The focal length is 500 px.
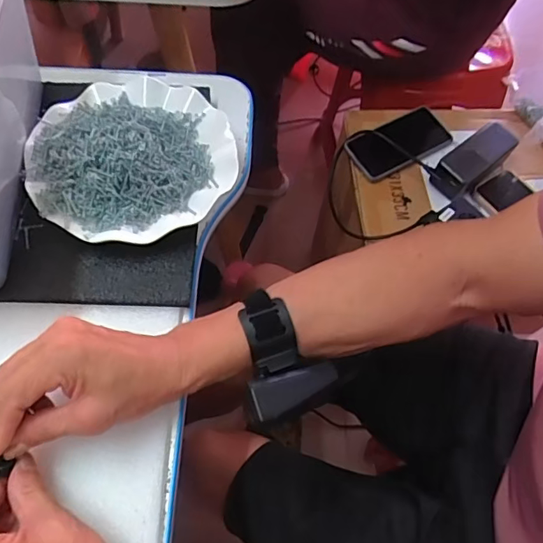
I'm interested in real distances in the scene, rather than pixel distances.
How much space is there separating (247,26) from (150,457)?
70.7cm

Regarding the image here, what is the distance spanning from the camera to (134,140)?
44.1 centimetres

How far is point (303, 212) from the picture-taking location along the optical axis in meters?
1.305

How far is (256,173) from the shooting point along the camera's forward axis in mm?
1209

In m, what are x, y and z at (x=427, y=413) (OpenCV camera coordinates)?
(0.172, 0.158, 0.550)

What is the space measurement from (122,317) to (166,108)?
0.696 feet

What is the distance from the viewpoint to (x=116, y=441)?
0.369m

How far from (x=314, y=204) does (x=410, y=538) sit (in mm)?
978

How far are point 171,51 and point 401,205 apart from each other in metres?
0.399

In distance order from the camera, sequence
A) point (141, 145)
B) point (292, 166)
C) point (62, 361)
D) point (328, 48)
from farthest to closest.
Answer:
point (292, 166) → point (328, 48) → point (141, 145) → point (62, 361)

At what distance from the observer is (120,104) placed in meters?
0.482

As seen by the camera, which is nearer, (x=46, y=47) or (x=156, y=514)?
(x=156, y=514)

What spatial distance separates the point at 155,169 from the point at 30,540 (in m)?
0.290

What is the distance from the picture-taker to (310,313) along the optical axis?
37.4 cm

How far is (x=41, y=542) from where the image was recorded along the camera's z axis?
0.289m

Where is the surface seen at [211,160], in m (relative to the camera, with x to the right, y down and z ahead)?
(-0.055, -0.102, 0.458)

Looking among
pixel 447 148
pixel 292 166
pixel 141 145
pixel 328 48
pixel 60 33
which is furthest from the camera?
pixel 292 166

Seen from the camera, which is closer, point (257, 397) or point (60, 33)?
point (257, 397)

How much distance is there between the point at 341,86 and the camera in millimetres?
1247

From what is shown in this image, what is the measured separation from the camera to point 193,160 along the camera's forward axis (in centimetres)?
45.6

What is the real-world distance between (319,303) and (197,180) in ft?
0.536

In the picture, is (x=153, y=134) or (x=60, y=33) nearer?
(x=153, y=134)

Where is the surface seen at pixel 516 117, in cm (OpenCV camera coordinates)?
(40.4, -25.3, 81.8)
